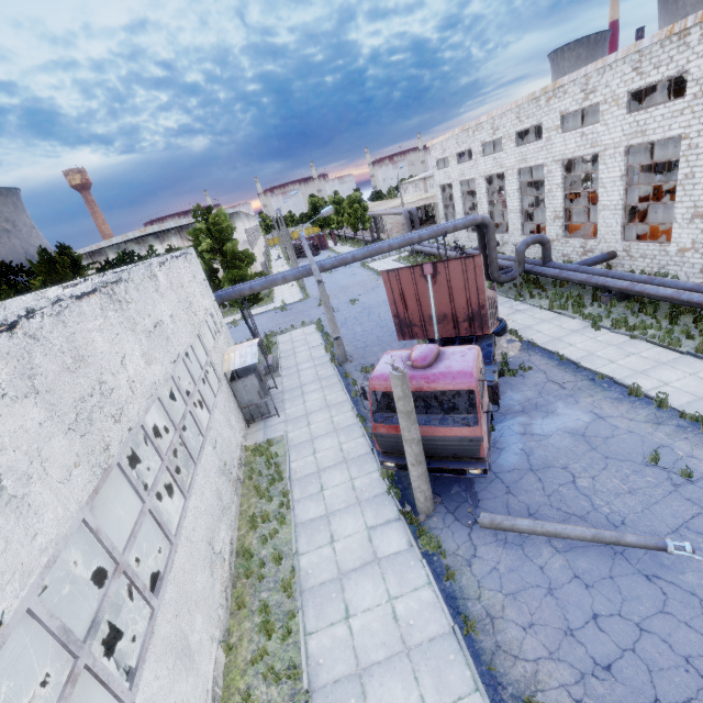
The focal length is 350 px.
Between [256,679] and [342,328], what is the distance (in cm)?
1989

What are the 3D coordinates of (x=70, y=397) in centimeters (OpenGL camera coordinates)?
(-452, -73, -566)

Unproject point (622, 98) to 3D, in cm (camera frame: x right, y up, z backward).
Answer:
(1419, 1327, -1842)

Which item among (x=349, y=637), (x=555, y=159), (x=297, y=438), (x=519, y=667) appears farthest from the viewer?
(x=555, y=159)

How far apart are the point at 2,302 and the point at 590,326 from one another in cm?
2737

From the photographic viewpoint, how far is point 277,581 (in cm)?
898

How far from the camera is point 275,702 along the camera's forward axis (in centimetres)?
675

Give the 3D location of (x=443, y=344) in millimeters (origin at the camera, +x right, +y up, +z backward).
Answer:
(3989, 311, -15289)

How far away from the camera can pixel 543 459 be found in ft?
33.8

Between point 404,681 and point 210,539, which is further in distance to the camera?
point 210,539

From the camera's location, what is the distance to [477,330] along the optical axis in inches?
448

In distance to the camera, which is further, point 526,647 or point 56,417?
point 526,647

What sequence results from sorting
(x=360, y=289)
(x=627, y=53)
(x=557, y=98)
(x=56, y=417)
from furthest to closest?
(x=360, y=289), (x=557, y=98), (x=627, y=53), (x=56, y=417)

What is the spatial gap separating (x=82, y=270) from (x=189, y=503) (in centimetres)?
2144

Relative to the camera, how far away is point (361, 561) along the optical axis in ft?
29.0

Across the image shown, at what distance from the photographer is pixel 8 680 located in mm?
8352

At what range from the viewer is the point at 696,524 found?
303 inches

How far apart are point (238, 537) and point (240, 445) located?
4.12 meters

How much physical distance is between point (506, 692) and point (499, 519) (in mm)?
3242

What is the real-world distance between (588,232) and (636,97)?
20534 mm

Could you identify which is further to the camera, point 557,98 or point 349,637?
point 557,98

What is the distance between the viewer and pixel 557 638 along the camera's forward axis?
257 inches

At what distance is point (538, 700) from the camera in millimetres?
5875
